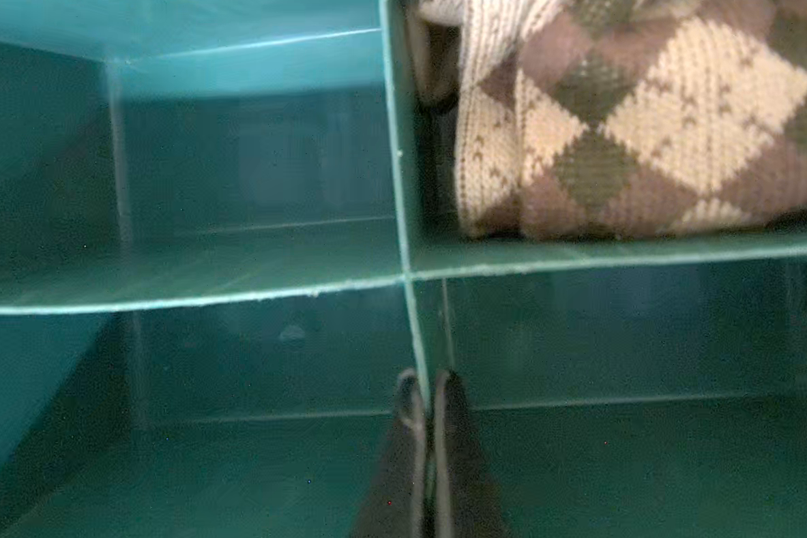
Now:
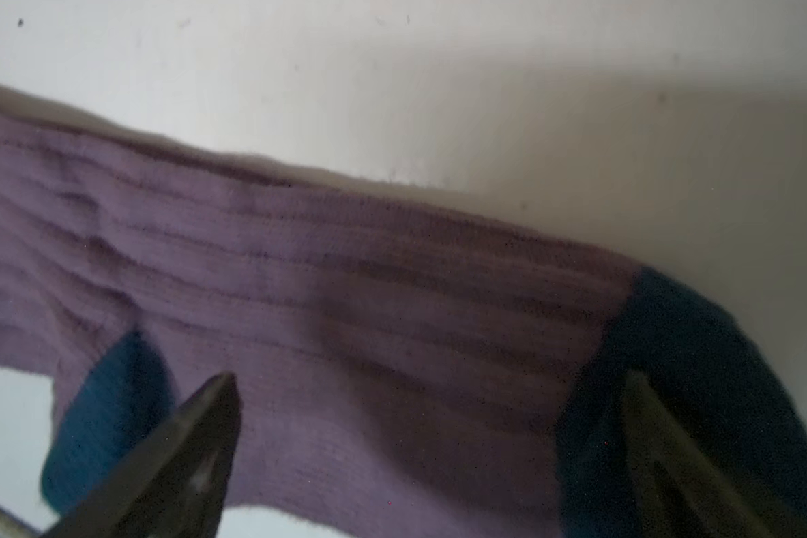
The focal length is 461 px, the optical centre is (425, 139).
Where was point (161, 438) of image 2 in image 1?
on the gripper
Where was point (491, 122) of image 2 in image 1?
out of view
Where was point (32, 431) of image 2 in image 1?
out of view
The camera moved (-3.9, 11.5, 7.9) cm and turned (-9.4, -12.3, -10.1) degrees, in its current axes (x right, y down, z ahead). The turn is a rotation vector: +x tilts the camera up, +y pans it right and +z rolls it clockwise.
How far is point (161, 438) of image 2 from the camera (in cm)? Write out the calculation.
In image 1: it moves with the camera, so can't triangulate
Depth ≈ 7.3 cm
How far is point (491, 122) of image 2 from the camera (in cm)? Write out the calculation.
In image 1: out of view, so can't triangulate
Depth ≈ 10.3 cm
